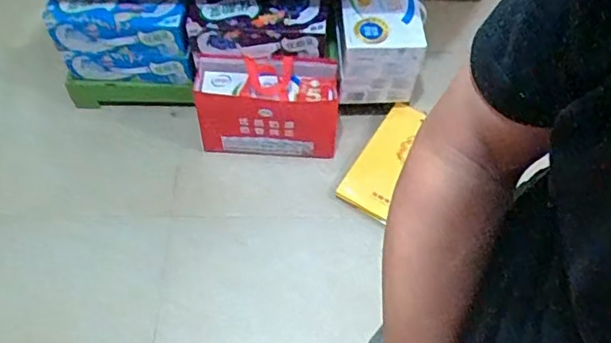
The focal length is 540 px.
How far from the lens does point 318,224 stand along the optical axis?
1.490m

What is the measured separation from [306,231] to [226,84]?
451 mm

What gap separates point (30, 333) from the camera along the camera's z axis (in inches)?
55.04

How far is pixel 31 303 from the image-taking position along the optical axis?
4.752ft

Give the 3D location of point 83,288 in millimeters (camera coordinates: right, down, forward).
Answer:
(-596, 316, 1463)

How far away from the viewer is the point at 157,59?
1520 mm

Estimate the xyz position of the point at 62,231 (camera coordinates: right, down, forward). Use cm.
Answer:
(-66.4, 16.4, 149.2)

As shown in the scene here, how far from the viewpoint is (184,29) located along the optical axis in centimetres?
142.9

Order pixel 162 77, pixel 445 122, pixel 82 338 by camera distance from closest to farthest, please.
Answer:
1. pixel 445 122
2. pixel 82 338
3. pixel 162 77

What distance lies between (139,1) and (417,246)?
1.302 meters

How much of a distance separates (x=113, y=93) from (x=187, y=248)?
55.1 centimetres

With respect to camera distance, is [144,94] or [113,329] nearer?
[113,329]

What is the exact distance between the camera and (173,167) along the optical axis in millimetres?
1792

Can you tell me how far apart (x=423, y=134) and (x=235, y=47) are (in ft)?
3.745

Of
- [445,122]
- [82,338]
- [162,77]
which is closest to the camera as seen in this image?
[445,122]

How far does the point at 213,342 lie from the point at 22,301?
0.535 metres

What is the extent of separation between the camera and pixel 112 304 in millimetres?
1412

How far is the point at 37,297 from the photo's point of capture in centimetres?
145.4

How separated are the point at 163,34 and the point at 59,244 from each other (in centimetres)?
63.7

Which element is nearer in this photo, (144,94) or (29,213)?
(29,213)

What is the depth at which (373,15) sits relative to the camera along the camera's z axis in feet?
4.655

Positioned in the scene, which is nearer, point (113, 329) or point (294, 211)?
point (113, 329)

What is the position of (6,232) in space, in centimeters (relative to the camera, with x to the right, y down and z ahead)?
(-80.8, 16.6, 147.3)
